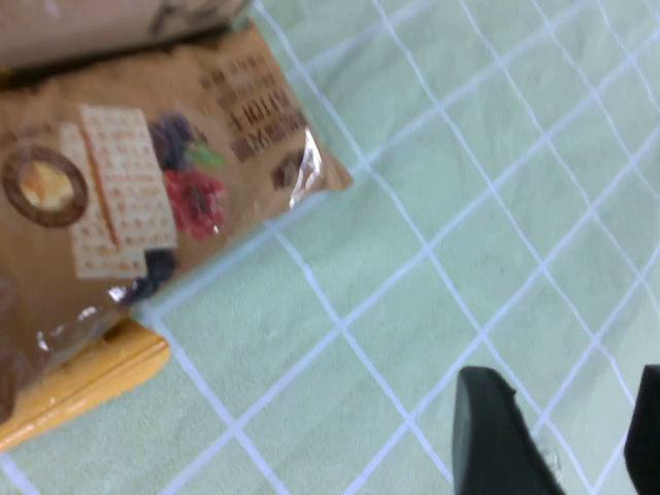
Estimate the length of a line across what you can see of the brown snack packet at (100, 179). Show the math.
Real size ≈ 5.4 cm
Opposite edges: (39, 87), (169, 281)
Size in pixels = sqrt((169 - 39)^2 + (281 - 87)^2) = 234 px
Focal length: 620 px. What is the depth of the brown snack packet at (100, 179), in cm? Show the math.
Depth = focal length * real size / size in pixels = 620 * 5.4 / 234 = 14.3 cm
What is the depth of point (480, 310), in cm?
25.6
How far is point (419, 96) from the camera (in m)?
0.269
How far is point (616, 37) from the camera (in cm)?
37.0
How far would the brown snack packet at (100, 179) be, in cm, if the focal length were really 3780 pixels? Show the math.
Depth = focal length * real size / size in pixels = 3780 * 5.4 / 234 = 87.2 cm
